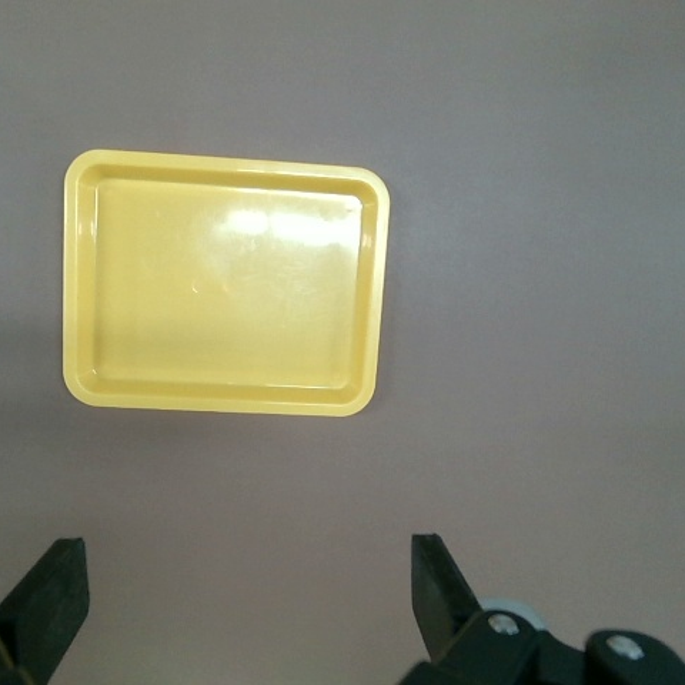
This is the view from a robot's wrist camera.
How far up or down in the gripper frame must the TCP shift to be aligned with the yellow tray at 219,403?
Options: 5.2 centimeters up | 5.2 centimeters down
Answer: 5.2 centimeters down
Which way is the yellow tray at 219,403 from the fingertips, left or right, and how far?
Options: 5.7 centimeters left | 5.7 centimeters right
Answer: 5.7 centimeters left
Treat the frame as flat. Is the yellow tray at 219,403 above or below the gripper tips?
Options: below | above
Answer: above
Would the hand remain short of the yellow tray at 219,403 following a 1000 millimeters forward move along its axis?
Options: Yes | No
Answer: No
